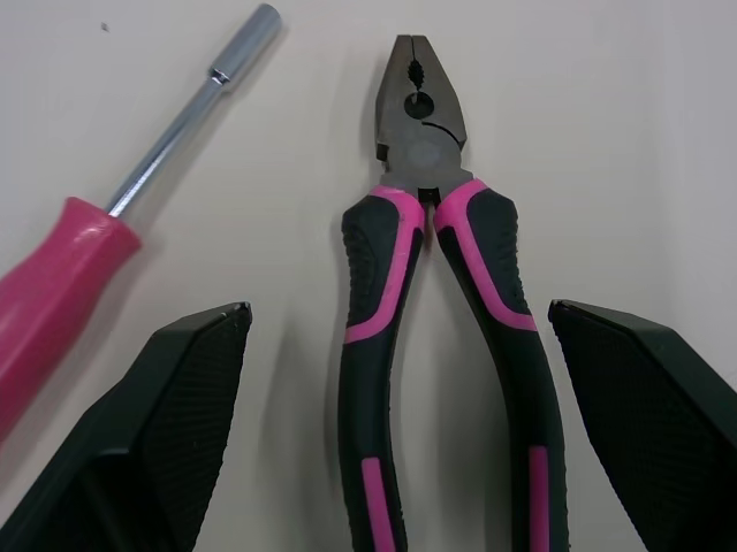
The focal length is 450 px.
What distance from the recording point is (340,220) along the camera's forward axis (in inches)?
5.59

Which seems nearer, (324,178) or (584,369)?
(584,369)

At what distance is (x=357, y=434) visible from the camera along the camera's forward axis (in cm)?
10.1

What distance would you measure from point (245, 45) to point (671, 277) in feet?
0.513

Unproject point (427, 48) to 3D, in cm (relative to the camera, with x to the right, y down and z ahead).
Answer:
(2.0, -7.2, 14.1)

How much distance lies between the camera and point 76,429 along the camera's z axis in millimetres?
60

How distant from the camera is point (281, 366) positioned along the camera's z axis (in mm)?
126

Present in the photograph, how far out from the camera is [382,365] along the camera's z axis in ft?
0.349

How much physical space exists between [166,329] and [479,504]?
0.288ft

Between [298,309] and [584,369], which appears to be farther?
[298,309]

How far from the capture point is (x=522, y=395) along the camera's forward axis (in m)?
0.105

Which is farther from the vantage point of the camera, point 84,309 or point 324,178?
point 324,178

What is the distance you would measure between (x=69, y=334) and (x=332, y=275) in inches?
2.88

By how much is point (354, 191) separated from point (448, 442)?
0.080 m

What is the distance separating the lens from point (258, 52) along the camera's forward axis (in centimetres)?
15.9

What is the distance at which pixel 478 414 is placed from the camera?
121mm

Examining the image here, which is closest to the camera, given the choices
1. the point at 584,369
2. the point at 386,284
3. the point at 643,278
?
the point at 584,369

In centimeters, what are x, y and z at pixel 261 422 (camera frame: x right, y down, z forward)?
(-2.7, 3.8, 12.1)

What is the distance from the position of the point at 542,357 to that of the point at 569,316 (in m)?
0.016

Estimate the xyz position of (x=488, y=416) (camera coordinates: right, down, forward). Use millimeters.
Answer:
(33, 36, 121)

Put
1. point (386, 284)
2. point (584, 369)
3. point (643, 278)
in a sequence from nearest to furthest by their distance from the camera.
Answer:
1. point (584, 369)
2. point (386, 284)
3. point (643, 278)

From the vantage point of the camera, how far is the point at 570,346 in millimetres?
103

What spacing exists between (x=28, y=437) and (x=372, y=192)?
114mm
